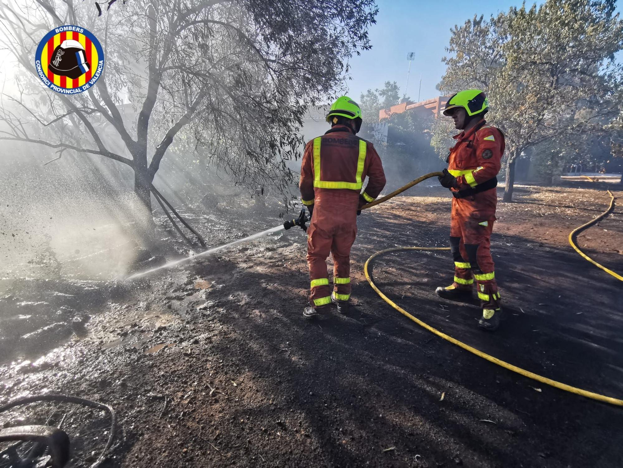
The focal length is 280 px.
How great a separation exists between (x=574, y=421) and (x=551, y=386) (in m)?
0.30

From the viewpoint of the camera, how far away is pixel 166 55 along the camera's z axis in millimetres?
5309

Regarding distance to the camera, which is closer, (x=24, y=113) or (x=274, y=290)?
(x=274, y=290)

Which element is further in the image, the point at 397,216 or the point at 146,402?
the point at 397,216

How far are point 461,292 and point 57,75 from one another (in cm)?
808

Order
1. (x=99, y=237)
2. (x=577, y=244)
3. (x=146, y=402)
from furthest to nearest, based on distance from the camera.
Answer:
(x=99, y=237), (x=577, y=244), (x=146, y=402)

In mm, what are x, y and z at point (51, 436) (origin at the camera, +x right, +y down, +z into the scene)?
(-1630, 1270, 1769)

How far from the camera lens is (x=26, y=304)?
356 cm

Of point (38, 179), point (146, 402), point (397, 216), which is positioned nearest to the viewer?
point (146, 402)

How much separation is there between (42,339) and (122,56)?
7.76 meters

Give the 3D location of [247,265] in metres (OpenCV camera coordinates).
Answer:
(-1.12, 0.56, 4.98)

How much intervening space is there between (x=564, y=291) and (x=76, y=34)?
9.49 m

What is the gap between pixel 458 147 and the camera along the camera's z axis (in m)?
3.04

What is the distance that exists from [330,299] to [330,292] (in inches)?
23.6

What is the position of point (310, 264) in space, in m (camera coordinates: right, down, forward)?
(-0.01, 0.33, 3.06)

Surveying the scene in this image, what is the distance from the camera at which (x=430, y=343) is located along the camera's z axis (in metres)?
2.66

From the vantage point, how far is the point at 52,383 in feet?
7.71

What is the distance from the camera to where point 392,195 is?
11.6 feet

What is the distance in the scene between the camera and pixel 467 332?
9.09 feet

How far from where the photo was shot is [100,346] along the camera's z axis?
2865mm

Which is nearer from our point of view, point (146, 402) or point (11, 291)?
point (146, 402)

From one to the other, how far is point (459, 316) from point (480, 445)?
1532 mm

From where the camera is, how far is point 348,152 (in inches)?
112
